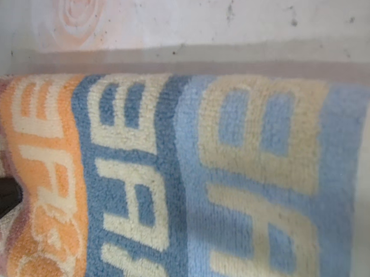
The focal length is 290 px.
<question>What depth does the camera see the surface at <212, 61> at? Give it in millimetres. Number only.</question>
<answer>120</answer>
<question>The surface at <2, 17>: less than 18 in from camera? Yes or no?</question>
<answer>Yes.</answer>
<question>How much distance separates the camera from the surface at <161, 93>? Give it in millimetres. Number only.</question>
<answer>109</answer>
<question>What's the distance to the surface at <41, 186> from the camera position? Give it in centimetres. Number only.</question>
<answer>18.5</answer>
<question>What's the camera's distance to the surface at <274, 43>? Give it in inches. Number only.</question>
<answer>4.0</answer>
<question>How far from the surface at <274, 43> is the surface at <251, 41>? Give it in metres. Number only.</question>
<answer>0.009</answer>
